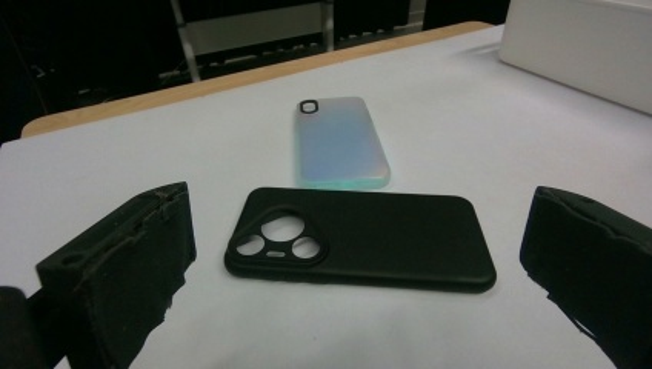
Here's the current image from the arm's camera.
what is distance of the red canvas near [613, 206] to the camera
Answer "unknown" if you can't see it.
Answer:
unknown
